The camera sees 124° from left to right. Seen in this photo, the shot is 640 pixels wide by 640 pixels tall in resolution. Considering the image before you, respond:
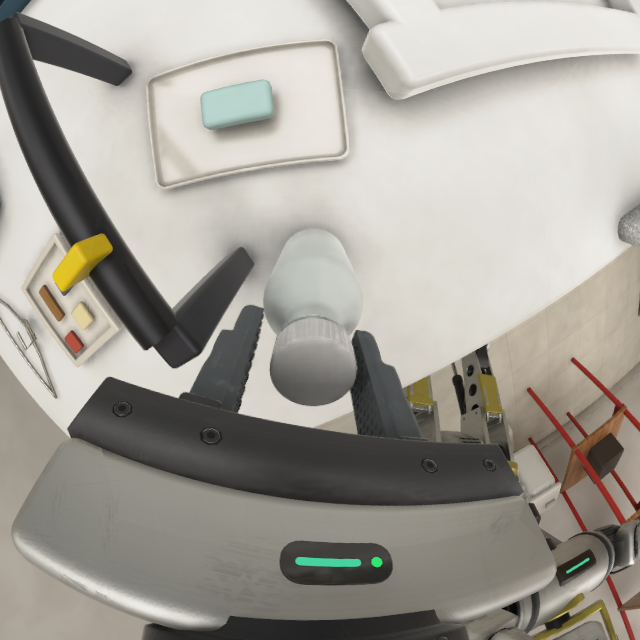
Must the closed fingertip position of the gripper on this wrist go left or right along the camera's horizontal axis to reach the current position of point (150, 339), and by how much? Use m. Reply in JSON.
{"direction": "left", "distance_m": 0.068}

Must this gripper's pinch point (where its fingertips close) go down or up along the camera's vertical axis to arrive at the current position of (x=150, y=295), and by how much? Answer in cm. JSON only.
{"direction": "up", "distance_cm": 1.9}

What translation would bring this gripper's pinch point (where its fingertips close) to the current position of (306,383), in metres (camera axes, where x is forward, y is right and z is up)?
(-0.039, 0.002, -0.017)

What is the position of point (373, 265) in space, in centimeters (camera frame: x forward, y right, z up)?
(28.2, 5.2, 5.3)

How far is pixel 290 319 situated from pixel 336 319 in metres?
0.021

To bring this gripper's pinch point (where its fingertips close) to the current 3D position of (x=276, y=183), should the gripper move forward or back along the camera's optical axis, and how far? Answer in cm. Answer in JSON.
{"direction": "forward", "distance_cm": 9.2}

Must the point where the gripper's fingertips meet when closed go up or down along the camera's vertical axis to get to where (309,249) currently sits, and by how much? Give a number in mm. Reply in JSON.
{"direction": "up", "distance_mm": 50}

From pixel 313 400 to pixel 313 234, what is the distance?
5.80 inches

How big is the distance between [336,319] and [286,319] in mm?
25

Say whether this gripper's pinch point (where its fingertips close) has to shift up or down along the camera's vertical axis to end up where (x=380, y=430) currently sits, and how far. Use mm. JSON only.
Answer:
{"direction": "down", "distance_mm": 28}

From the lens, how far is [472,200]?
25.2 centimetres

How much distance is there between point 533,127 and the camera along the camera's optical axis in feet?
0.693

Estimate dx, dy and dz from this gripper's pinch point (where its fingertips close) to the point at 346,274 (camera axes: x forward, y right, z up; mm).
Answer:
(7, 22, 33)

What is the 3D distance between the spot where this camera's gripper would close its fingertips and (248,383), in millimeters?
215

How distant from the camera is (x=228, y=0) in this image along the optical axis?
152 millimetres

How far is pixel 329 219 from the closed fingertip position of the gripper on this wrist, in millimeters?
149

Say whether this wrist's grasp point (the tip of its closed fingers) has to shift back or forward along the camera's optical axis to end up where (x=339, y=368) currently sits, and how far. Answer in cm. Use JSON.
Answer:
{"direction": "back", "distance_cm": 4.2}

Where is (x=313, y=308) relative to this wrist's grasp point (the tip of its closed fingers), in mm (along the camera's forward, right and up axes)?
(-18, 4, 13)

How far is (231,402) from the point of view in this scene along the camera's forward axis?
8.2 cm

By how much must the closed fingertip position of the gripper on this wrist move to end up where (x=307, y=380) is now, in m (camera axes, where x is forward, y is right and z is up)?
(-0.040, 0.002, -0.016)
